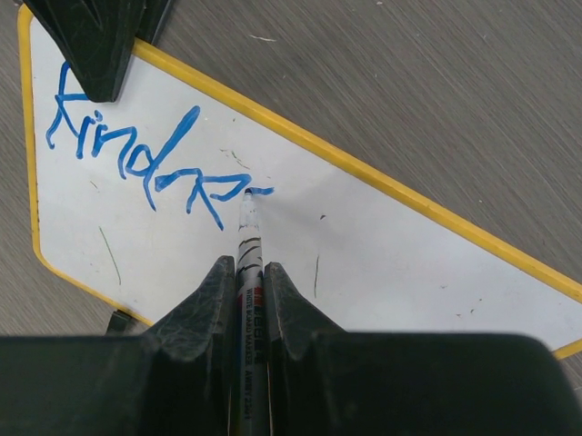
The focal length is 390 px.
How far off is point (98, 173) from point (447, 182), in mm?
307
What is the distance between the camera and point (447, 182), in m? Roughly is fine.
0.38
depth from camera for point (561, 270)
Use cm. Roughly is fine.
39
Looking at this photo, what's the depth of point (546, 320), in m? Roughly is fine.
0.19
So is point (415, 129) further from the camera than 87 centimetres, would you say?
no
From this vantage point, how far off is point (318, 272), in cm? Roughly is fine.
21
